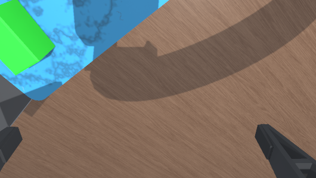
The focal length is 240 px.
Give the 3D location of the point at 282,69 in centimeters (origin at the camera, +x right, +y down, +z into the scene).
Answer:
(47.8, -7.2, 92.5)

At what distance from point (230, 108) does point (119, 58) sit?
504 mm

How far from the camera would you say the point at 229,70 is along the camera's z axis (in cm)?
93.5

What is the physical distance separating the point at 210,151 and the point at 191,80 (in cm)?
40.8

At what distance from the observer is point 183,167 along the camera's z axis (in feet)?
4.006

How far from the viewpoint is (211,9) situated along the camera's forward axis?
0.818 m

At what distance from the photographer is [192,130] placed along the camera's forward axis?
1.096 m

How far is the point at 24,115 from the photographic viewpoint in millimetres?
1082

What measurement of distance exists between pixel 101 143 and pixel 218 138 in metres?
0.553

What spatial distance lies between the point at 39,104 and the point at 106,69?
0.357 meters

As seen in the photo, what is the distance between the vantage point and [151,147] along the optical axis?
3.806 ft

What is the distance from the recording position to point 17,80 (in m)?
0.205

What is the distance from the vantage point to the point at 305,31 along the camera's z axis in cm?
84.5

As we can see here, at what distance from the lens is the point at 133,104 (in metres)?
1.033

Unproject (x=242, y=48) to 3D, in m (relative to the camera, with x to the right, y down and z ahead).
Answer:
(0.308, -0.149, 0.885)

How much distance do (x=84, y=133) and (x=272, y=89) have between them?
0.839m

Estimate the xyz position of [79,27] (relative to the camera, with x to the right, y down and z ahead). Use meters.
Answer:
(-0.058, -0.045, 0.180)

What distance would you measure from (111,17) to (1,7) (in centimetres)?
6.8
